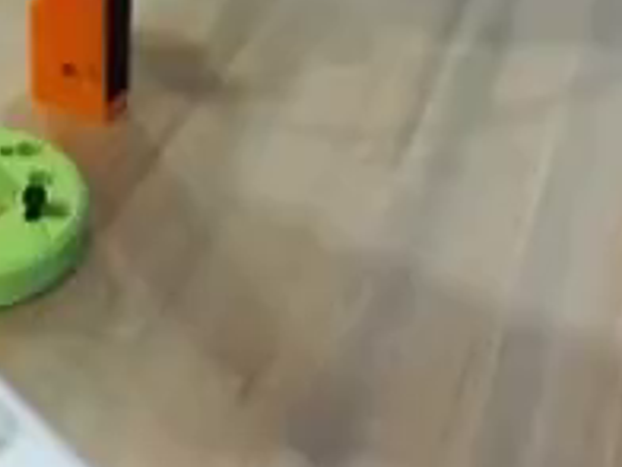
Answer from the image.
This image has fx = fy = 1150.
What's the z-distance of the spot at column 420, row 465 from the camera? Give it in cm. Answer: I'd estimate 36.7 cm.
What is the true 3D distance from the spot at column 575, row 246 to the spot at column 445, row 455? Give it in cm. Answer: 12.0 cm or so.
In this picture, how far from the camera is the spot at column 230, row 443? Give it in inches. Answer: I'd estimate 14.3 in.
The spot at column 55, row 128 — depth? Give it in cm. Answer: The spot at column 55, row 128 sits about 47.3 cm away.
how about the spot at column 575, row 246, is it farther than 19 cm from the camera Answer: yes
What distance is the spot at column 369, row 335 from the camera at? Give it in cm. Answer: Around 40.6 cm.
